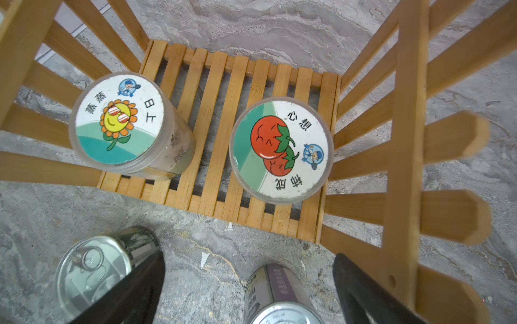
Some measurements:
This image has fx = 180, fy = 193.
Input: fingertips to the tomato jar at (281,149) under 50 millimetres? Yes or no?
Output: No.
